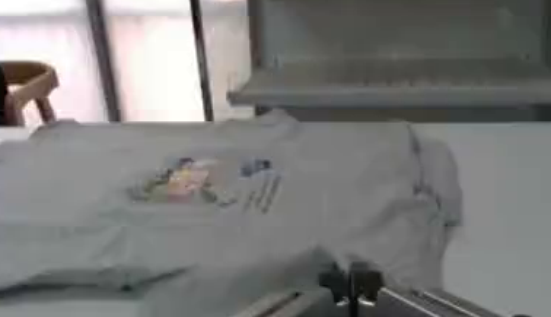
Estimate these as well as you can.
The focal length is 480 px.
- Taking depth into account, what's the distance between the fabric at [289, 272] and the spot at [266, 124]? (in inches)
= 15.5
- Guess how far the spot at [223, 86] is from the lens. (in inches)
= 53.4
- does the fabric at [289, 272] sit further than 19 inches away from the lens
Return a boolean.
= False
